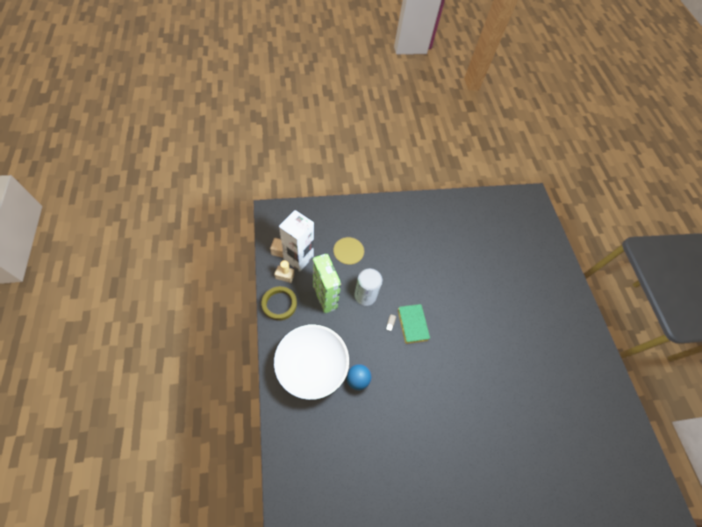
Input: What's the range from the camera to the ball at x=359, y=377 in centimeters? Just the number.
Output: 104.1
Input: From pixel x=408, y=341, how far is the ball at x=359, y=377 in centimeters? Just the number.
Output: 18.8
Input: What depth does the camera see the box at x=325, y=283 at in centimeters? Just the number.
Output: 103.6
